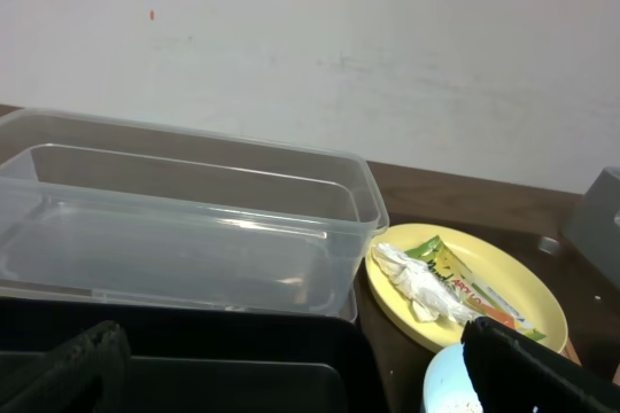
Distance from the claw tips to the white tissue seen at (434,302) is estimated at twenty-six centimetres.
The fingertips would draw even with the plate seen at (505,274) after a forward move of twenty-five centimetres.
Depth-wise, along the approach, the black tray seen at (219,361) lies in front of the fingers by twelve centimetres.
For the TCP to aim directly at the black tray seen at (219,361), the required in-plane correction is five centimetres left and fourteen centimetres down.
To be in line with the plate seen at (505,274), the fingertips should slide twenty-two centimetres right.
